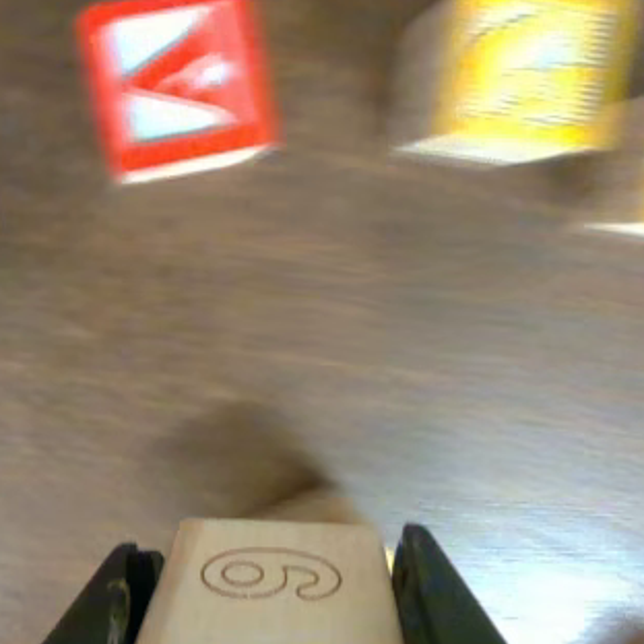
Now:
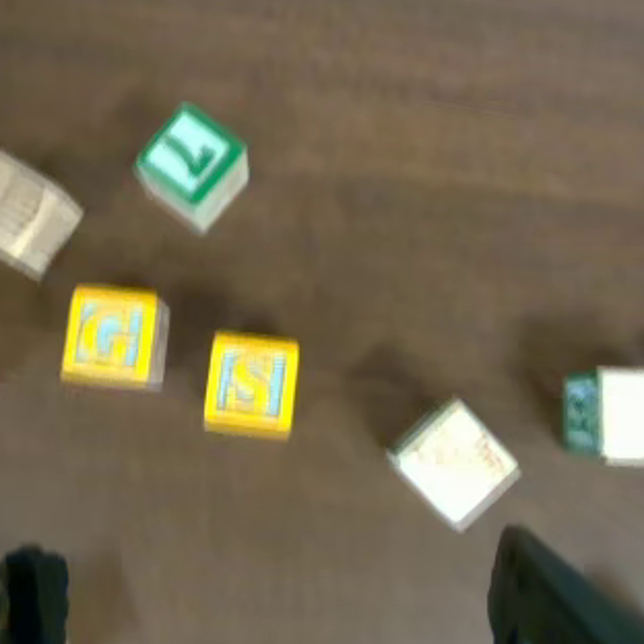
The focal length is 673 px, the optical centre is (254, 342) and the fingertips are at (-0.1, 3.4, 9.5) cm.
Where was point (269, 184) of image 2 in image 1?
out of view
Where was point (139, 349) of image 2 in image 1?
[599, 91]
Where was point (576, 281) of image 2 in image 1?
out of view
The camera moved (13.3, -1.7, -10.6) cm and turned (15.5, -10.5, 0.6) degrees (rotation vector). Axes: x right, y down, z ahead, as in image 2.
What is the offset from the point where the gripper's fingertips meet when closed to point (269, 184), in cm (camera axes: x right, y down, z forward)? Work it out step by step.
Same point in image 1: out of view, so can't triangulate
Depth by eye ≈ 27.9 cm
Right of the camera = (x - centre x) × depth / focal length = (269 - 254) × 27.9 / 673 = 0.6 cm
Down from the camera = (y - centre y) × depth / focal length = (184 - 342) × 27.9 / 673 = -6.6 cm
From the fingertips = (right, down, depth) - fingertips = (0.6, -6.6, 27.9) - (-0.1, 3.4, 9.5) = (0.7, -10.0, 18.4) cm
Is that point where the fingertips would close? no
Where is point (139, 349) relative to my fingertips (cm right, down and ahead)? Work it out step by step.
Same point in image 1: (599, 91)
Lens distortion: small
Corrected for the turn = (599, 91) rotated by (-15.5, 10.5, -0.6) degrees = (741, 263)
Shift in x = 741 - 139 = 602 px
Pixels from centre = 741 - 254 = 487 px
Depth = (focal length × move right - pixels from centre × move ahead) / shift = (673 × 13.3 - 487 × (-10.6)) / 602 = (8950.9 - (-5162.2)) / 602 = 14113.1 / 602 = 23.4 cm
Right of the camera = (x - centre x) × depth / focal length = (139 - 254) × 23.4 / 673 = -4.0 cm
Down from the camera = (y - centre y) × depth / focal length = (349 - 342) × 23.4 / 673 = 0.2 cm
From the fingertips = (right, down, depth) - fingertips = (-4.0, 0.2, 23.4) - (-0.1, 3.4, 9.5) = (-3.9, -3.2, 13.9) cm
Is that point where the fingertips would close? no
